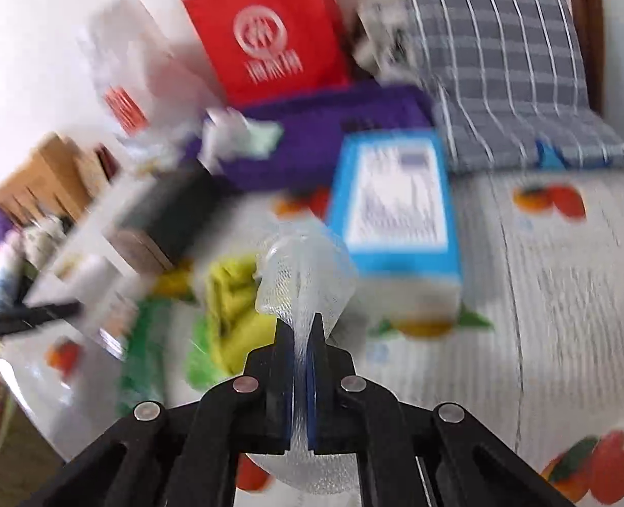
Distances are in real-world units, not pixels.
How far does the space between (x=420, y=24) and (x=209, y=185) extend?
0.34m

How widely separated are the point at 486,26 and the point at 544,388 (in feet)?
1.37

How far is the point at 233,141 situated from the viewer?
422 millimetres

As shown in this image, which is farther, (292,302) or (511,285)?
(511,285)

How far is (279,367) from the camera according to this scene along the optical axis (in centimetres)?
8.7

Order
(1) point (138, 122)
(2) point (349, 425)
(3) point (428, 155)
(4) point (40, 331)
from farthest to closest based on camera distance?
(1) point (138, 122), (4) point (40, 331), (3) point (428, 155), (2) point (349, 425)

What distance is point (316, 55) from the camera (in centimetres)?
43.1

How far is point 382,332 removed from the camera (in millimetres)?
212

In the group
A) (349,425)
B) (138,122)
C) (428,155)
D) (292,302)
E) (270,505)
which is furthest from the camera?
(138,122)

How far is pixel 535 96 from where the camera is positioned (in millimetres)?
313

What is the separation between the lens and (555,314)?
0.17 metres

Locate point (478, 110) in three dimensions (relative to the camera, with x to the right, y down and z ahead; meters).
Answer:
(0.217, -0.180, 0.334)

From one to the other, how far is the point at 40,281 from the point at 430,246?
1.957 ft

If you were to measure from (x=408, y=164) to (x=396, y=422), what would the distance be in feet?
0.69

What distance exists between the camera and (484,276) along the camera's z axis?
8.50 inches

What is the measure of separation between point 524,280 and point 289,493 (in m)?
0.22

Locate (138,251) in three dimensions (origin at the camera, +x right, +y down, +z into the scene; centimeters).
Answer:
(-18.1, 0.0, 29.5)

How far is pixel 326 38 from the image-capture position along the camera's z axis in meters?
0.41

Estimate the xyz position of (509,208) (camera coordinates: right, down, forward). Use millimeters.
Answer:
(184, -40, 249)

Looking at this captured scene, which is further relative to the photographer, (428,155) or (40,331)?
(40,331)

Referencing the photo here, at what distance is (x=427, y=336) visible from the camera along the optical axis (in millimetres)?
200

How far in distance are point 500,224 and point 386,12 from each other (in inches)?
14.23

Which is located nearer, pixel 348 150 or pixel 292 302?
pixel 292 302
